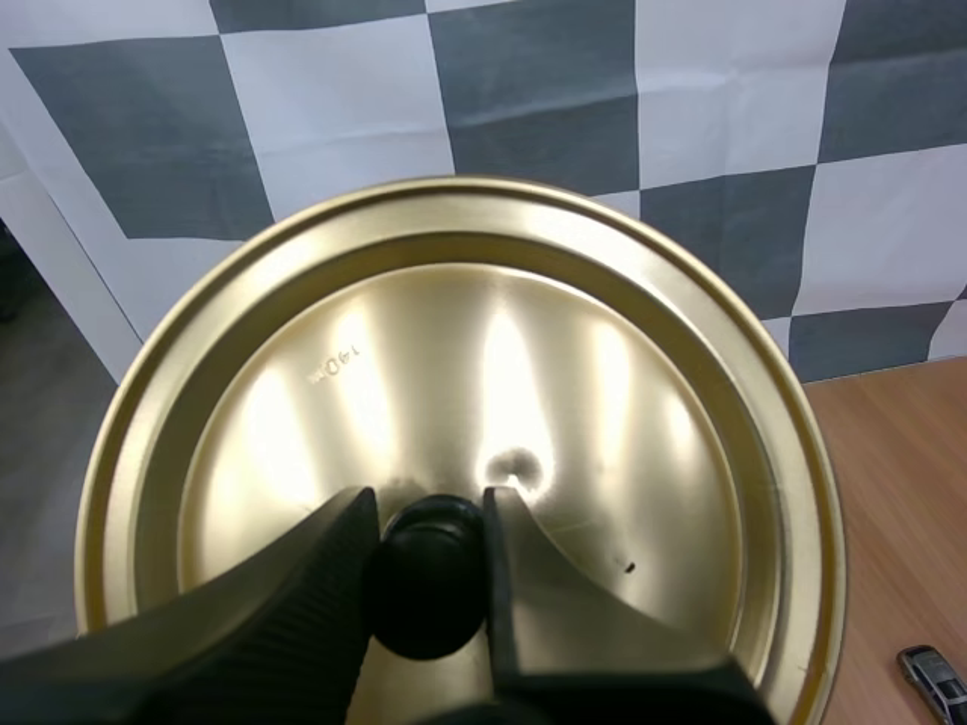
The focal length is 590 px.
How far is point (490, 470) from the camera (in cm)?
14.7
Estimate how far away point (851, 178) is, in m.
0.511
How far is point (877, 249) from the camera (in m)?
0.545
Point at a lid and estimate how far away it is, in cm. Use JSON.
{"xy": [458, 336], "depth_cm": 15.4}
